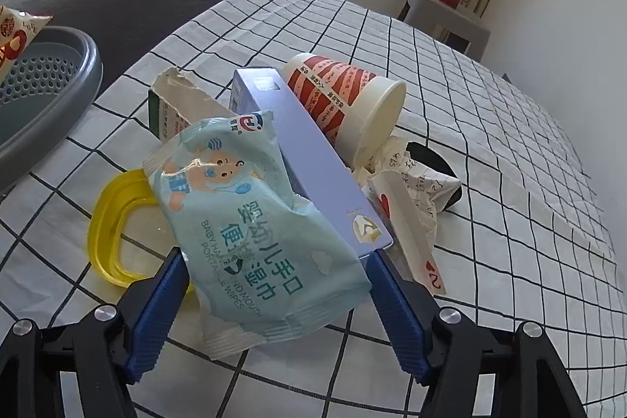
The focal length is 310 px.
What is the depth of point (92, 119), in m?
0.196
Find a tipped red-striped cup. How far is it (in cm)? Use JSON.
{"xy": [349, 98], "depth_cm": 18.7}
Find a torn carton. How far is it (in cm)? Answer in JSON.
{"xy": [178, 103], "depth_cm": 16.3}
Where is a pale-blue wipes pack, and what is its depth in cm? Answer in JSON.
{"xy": [248, 219], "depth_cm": 10.8}
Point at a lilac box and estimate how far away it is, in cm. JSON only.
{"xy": [319, 169], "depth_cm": 15.8}
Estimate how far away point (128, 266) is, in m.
0.144
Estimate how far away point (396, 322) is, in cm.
8.4
